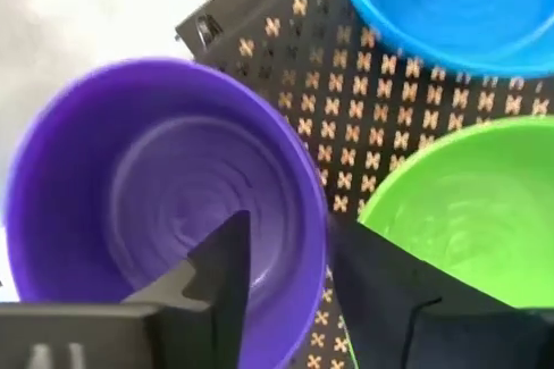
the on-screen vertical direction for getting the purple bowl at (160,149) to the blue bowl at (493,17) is up
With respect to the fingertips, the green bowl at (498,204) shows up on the right side of the frame.
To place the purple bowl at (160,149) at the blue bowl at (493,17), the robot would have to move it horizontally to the right in the image.
